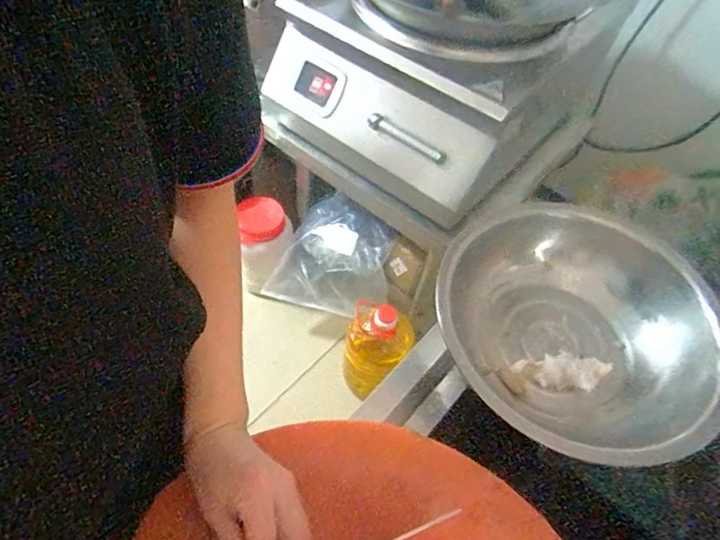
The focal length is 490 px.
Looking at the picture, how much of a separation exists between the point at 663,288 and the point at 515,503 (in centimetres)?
27.9

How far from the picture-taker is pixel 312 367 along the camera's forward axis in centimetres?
138.9

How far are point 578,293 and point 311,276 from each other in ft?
2.883

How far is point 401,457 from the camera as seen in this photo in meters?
0.418

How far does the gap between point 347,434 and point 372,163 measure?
682 millimetres

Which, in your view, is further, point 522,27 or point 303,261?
point 303,261

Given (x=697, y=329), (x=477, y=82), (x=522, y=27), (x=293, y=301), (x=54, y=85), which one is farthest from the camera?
(x=293, y=301)

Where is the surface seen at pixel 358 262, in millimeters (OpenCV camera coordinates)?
(-5, -19, 1271)

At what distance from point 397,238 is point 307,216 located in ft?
0.905

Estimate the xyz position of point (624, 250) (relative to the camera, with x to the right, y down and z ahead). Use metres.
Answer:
(0.288, -0.022, 0.551)

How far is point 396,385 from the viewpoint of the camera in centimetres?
56.9

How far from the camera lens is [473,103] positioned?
827 millimetres

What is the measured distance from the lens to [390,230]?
4.138 ft

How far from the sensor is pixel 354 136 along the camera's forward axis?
1006 mm

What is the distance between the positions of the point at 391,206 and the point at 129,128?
734 millimetres

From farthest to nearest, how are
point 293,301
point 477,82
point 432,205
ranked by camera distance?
point 293,301 → point 432,205 → point 477,82

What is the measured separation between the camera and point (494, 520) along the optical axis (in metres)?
0.399

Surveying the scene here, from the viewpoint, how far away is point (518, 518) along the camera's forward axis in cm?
39.8

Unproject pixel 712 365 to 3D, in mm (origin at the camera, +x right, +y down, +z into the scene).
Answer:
(323, 88, 469)

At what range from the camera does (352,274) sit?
1322mm

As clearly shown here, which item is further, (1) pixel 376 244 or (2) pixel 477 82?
(1) pixel 376 244

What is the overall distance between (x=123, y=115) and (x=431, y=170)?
2.151 feet

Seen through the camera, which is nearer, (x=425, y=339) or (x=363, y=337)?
(x=425, y=339)
